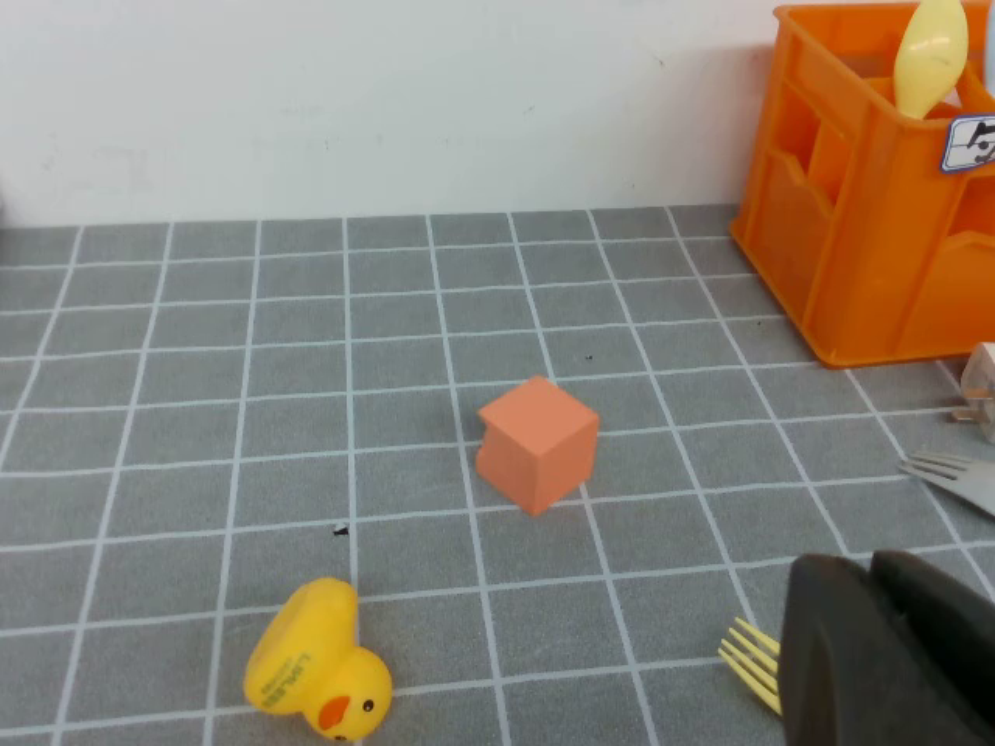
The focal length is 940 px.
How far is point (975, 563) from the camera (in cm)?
39.3
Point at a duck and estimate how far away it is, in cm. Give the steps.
Location: (316, 683)
Edge pixels: (266, 632), (392, 681)
Span in pixels = √((392 - 266)² + (681 - 632)²) = 135 px
True span ≈ 4.6 cm
Depth = focal length × true span / span in pixels = 940 × 4.6 / 135 = 32.0 cm
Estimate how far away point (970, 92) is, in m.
0.461
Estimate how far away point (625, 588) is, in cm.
37.8
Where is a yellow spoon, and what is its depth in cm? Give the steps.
Location: (932, 56)
Edge pixels: (898, 48), (964, 67)
Span in pixels = √((964 - 898)² + (67 - 48)²) = 69 px
True span ≈ 3.1 cm
Depth = focal length × true span / span in pixels = 940 × 3.1 / 69 = 42.2 cm
